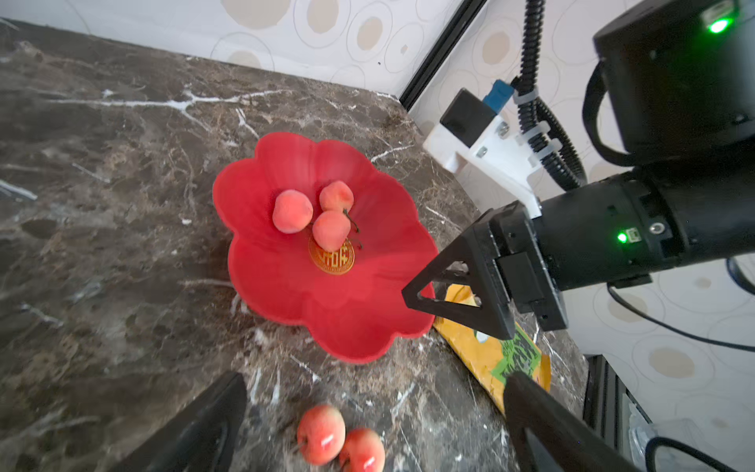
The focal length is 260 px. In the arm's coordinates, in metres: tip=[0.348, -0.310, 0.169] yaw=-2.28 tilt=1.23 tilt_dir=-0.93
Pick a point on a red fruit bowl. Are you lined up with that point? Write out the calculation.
Red fruit bowl: pixel (352, 310)
Where the gripper would land if it went straight down: (264, 431)
Offset right in the image ≈ 0.064 m
Offset up in the image ≈ 0.104 m
Image right, in the arm's axes = (cos(yaw), sin(yaw)) = (cos(-2.28), sin(-2.28)) = (-0.651, -0.759)
Image up, in the arm's axes = (-sin(yaw), cos(yaw)) = (0.759, -0.651)
Move = offset right · image right + offset up · image up = 0.064 · (-0.651, -0.759) + 0.104 · (0.759, -0.651) = (0.037, -0.116) m
Goal = tip + move = (0.348, -0.310) + (0.037, -0.116) = (0.385, -0.426) m
Length of the move = √(0.037² + (-0.116)²) = 0.122 m
Lined up (within 0.02 m)? 0.122 ≥ 0.02, so no
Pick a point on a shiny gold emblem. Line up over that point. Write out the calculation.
Shiny gold emblem: pixel (334, 262)
Where the gripper would land if it went straight down: (264, 431)
Offset right in the image ≈ 0.039 m
Offset up in the image ≈ 0.154 m
Image right, in the arm's axes = (cos(yaw), sin(yaw)) = (cos(-2.28), sin(-2.28)) = (-0.651, -0.759)
Image up, in the arm's axes = (-sin(yaw), cos(yaw)) = (0.759, -0.651)
Move = offset right · image right + offset up · image up = 0.039 · (-0.651, -0.759) + 0.154 · (0.759, -0.651) = (0.091, -0.130) m
Goal = tip + move = (0.348, -0.310) + (0.091, -0.130) = (0.439, -0.440) m
Length of the move = √(0.091² + (-0.130)²) = 0.159 m
Lined up already (within 0.02 m)? 0.159 ≥ 0.02, so no
